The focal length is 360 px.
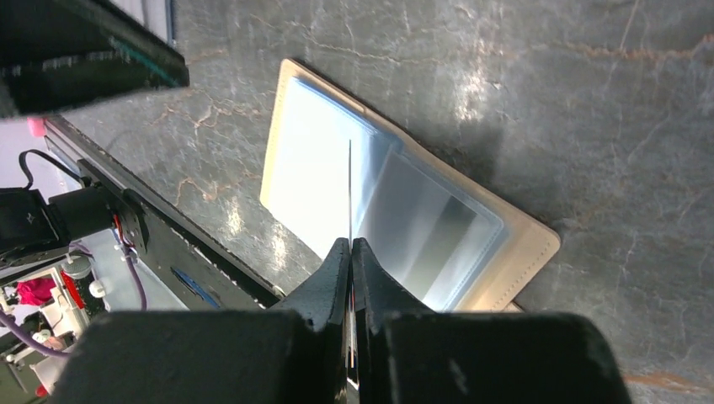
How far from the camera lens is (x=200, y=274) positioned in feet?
1.297

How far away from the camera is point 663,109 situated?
4.16 inches

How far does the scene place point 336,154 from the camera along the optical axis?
186mm

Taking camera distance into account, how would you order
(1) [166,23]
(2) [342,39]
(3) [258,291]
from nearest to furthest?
(2) [342,39] → (1) [166,23] → (3) [258,291]

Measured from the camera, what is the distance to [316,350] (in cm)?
4.5

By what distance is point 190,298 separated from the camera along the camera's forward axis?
16.96 inches

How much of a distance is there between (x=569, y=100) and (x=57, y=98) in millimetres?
224

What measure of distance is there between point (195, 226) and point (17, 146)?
0.547 meters

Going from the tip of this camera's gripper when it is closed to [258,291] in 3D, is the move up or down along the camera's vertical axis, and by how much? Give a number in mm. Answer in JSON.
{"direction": "down", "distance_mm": 62}

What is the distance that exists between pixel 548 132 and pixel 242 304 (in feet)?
1.017

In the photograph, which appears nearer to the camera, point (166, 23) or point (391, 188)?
point (391, 188)

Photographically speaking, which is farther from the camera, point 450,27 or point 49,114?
point 49,114

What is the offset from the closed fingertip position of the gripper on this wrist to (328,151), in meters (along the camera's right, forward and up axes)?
(-0.012, 0.039, 0.044)

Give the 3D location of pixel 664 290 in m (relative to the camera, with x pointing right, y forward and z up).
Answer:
(0.104, 0.122, -0.029)

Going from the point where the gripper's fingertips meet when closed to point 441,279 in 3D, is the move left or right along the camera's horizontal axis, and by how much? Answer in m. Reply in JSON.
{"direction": "right", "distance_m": 0.042}

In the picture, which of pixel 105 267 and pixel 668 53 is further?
pixel 105 267

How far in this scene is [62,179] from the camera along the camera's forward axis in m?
0.699

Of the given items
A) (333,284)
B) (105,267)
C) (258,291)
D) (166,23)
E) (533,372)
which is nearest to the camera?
(533,372)

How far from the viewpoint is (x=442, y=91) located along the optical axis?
5.81 inches

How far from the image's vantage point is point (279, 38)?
19.6 cm

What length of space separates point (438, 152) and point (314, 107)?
0.067 metres

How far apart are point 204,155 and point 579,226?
10.60 inches

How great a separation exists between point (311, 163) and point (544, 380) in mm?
178

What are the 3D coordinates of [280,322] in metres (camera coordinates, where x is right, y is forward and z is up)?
(-0.007, 0.033, -0.011)

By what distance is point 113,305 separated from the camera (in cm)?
82.2

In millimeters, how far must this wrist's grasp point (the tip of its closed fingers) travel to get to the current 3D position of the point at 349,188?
47

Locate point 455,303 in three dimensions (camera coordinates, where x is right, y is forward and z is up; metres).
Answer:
(0.048, 0.173, -0.048)
